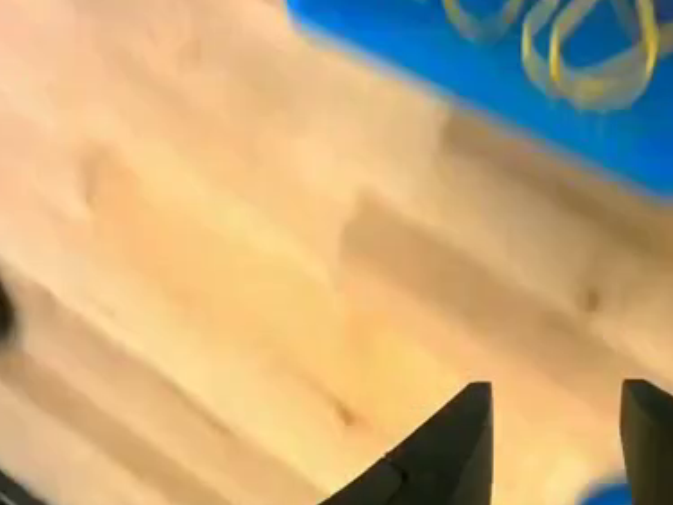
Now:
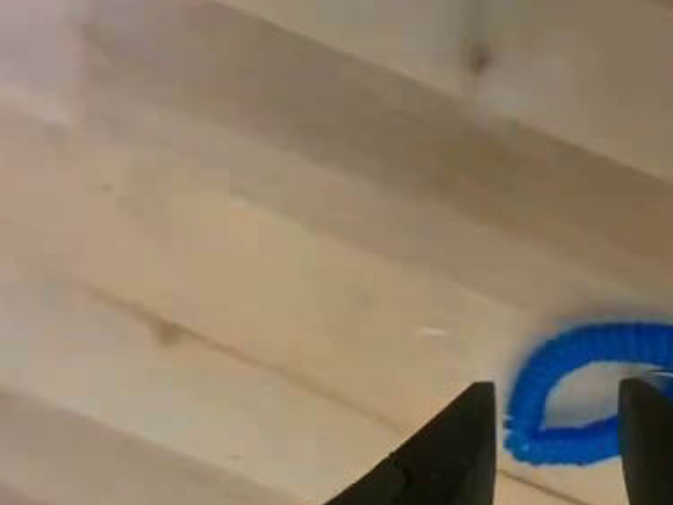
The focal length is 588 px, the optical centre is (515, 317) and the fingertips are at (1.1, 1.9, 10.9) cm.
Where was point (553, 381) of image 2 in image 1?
out of view
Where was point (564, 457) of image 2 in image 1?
out of view
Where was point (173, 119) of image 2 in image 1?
[388, 292]
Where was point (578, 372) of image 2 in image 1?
out of view
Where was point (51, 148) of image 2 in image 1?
[309, 291]
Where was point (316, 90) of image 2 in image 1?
[482, 296]
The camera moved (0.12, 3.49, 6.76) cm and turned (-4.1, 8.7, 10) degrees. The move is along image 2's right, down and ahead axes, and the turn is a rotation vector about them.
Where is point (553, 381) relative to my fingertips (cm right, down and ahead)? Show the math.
Match in image 1: out of view, so can't triangulate
Depth by eye ~ 15.3 cm
Right of the camera = (x - centre x) * depth / focal length = (553 - 515) * 15.3 / 588 = 1.0 cm
Down from the camera = (y - centre y) * depth / focal length = (381 - 317) * 15.3 / 588 = 1.7 cm
From the fingertips = (right, down, depth) - fingertips = (1.0, 1.7, 15.3) - (1.1, 1.9, 10.9) = (-0.1, -0.2, 4.4) cm
Between the fingers? no
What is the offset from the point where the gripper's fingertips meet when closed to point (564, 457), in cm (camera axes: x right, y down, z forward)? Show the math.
Match in image 1: out of view, so can't triangulate
Depth by eye ~ 15.6 cm
Right of the camera = (x - centre x) * depth / focal length = (564 - 515) * 15.6 / 588 = 1.3 cm
Down from the camera = (y - centre y) * depth / focal length = (457 - 317) * 15.6 / 588 = 3.7 cm
From the fingertips = (right, down, depth) - fingertips = (1.3, 3.7, 15.6) - (1.1, 1.9, 10.9) = (0.2, 1.8, 4.7) cm
Between the fingers? no
